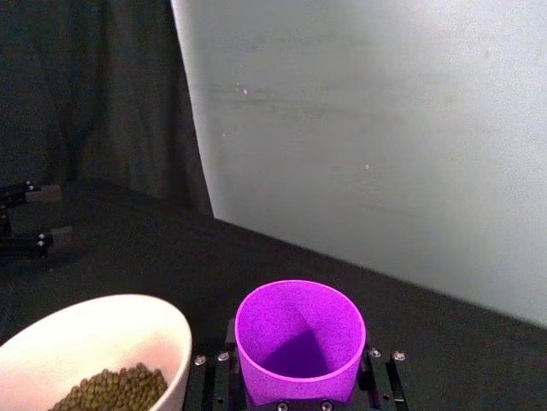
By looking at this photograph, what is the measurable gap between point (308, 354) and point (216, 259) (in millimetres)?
308

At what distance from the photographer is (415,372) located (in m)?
0.28

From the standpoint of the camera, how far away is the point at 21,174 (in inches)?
29.02

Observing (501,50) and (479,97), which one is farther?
(479,97)

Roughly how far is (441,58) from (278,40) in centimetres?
33.2

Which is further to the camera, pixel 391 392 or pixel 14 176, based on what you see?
pixel 14 176

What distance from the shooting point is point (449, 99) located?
56.2 centimetres

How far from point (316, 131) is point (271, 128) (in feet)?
0.40

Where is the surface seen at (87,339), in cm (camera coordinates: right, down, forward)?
(-14.7, 10.6, 26.6)

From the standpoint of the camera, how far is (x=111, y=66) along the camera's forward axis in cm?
78.5

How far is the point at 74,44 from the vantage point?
72.9 centimetres

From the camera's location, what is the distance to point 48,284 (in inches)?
16.95

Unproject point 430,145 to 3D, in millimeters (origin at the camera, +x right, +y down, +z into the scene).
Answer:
(284, -108, 604)

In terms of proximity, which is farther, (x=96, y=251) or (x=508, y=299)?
(x=508, y=299)

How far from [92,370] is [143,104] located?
0.71 m

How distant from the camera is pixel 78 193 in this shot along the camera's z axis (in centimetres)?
72.1

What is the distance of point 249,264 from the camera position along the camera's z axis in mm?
443

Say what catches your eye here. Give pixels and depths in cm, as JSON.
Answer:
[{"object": "bowl", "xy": [86, 343], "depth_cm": 26.5}, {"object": "cup", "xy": [299, 340], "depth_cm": 16.5}]
